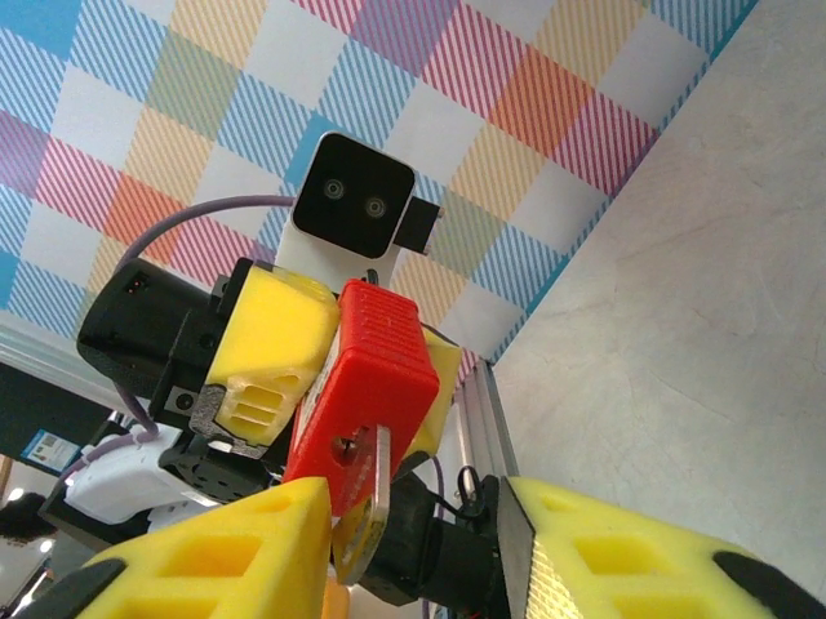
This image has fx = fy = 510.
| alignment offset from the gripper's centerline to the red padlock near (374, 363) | 8 mm to the left, then 22 mm up |
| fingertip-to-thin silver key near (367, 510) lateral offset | 9 mm to the left |
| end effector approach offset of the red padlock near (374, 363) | 13 mm |
